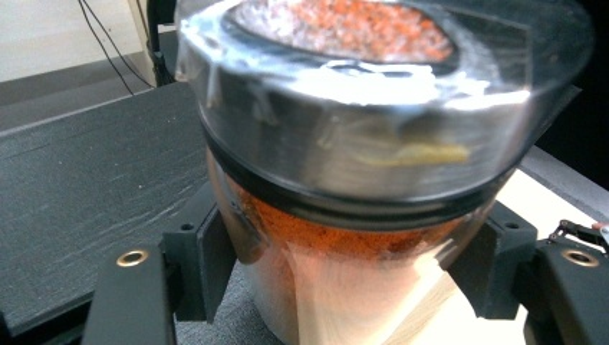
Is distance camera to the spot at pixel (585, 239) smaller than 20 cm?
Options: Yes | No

No

